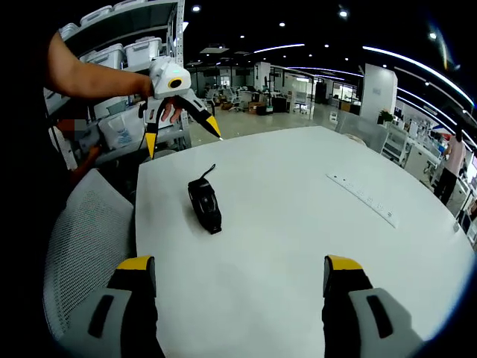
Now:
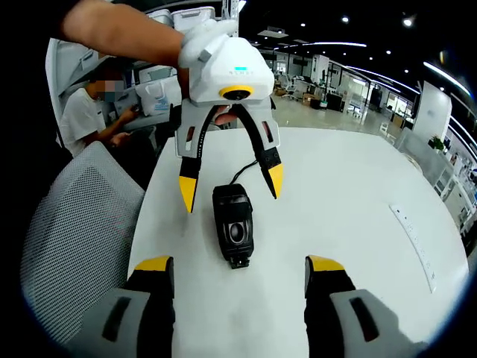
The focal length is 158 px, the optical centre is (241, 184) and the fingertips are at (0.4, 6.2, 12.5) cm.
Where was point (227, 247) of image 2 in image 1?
[204, 216]
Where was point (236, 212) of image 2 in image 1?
[204, 191]
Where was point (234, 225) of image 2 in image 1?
[204, 197]
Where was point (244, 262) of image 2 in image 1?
[218, 227]
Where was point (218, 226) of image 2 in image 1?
[196, 204]
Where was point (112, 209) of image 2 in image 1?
[114, 221]
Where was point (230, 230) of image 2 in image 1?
[203, 201]
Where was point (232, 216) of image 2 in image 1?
[204, 194]
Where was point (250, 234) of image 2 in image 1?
[216, 207]
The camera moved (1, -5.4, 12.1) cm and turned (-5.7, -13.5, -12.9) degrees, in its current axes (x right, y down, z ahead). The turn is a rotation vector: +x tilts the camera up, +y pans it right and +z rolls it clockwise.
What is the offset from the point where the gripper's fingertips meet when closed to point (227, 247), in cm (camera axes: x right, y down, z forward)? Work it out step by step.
Match in image 1: (204, 216)
Lens distortion: small
Without the rotation = (204, 216) rotated by (5.7, 13.5, 12.9) degrees = (238, 195)
Disparity in y = 195 − 247 = -52 px
Pixels from centre = 195 − 184 = 11 px
Depth = (focal length × move down − pixels from centre × move ahead) ÷ disparity = (158 × (-5.4) − 11 × 12.1) ÷ (-52) = (-853.2 − 133.1) ÷ (-52) = -986.3 ÷ (-52) = 19.0 cm
Right of the camera ≈ -1.7 cm
Down from the camera ≈ 8.0 cm
From the fingertips = (right, down, depth) − fingertips = (-1.7, 8.0, 19.0) − (0.4, 6.2, 12.5) = (-2.1, 1.8, 6.5) cm
Would closing now pinch that exact spot? no
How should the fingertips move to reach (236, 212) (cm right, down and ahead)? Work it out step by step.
Match in image 1: (204, 191)
Lens distortion: small
Without the rotation = (204, 191) rotated by (5.7, 13.5, 12.9) degrees = (243, 171)
Disparity in y = 171 − 212 = -41 px
Pixels from centre = 171 − 184 = -13 px
Depth = (focal length × move down − pixels from centre × move ahead) ÷ disparity = (158 × (-5.4) − (-13) × 12.1) ÷ (-41) = (-853.2 − (-157.3)) ÷ (-41) = -695.9 ÷ (-41) = 17.0 cm
Right of the camera = (x − centre x) × depth ÷ focal length = (236 − 241) × 17.0 ÷ 158 = -0.5 cm
Down from the camera = (y − centre y) × depth ÷ focal length = (212 − 184) × 17.0 ÷ 158 = 3.0 cm
From the fingertips = (right, down, depth) − fingertips = (-0.5, 3.0, 17.0) − (0.4, 6.2, 12.5) = (-0.9, -3.2, 4.5) cm
Would closing now pinch that exact spot? no
